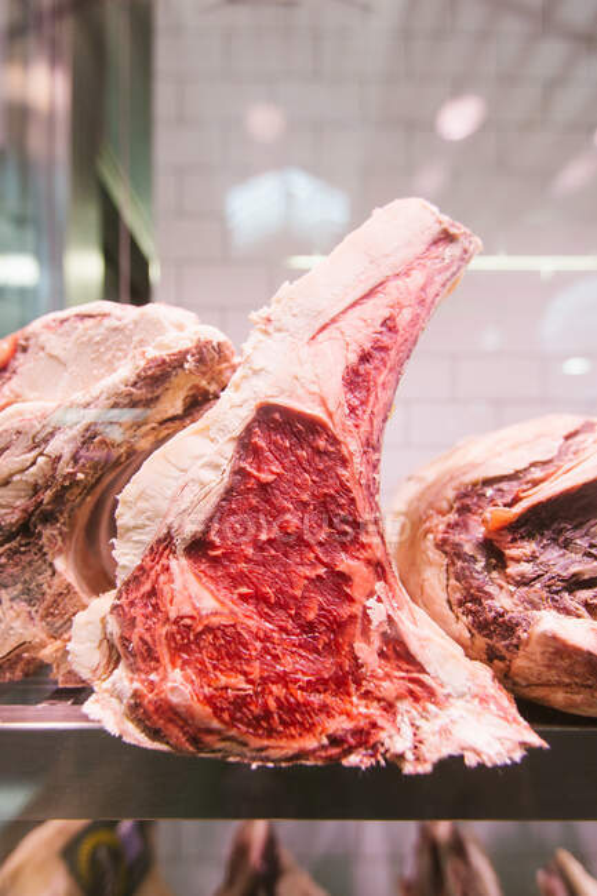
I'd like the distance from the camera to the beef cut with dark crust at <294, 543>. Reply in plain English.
I'd say 397 mm.
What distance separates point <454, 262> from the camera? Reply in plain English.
About 467 mm from the camera.
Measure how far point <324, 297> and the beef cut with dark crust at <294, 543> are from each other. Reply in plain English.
It comes to 157 mm.
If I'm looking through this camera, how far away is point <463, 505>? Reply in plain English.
About 491 mm from the camera.
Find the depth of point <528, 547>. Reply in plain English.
445 mm from the camera.
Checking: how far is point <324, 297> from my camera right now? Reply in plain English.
About 427 mm.
